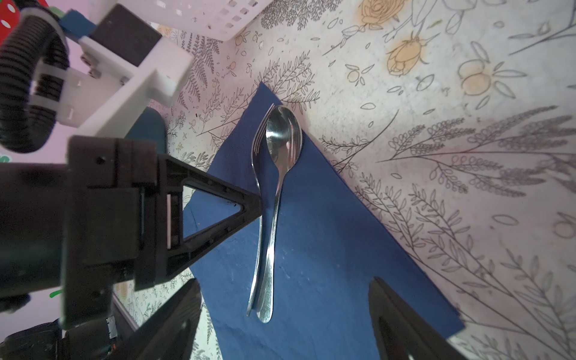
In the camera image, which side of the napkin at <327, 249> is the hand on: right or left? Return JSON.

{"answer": "left"}

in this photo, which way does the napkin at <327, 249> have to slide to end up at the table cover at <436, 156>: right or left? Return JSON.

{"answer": "right"}

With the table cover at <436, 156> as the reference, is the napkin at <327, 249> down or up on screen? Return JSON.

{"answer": "down"}

